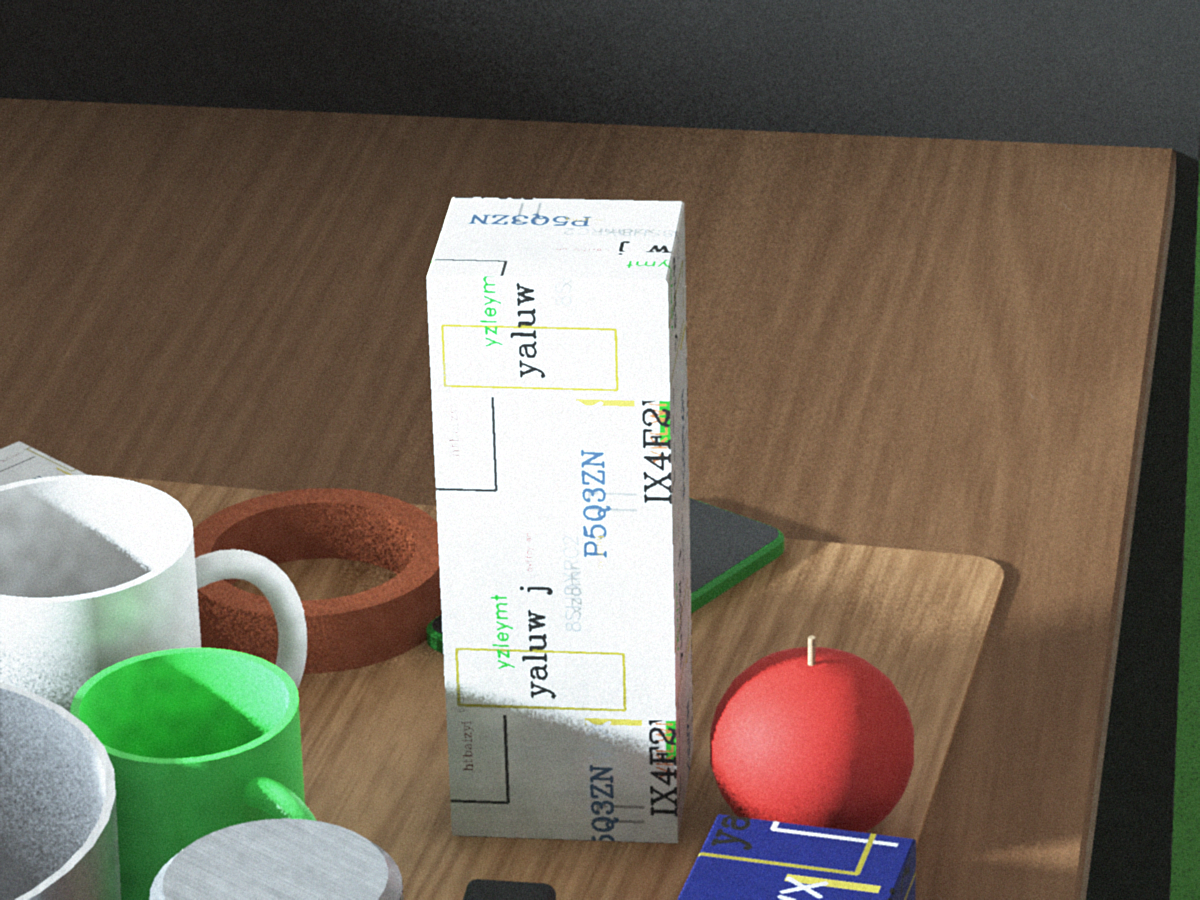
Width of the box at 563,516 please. ~0.3 ft
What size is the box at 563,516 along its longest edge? ~0.7 ft
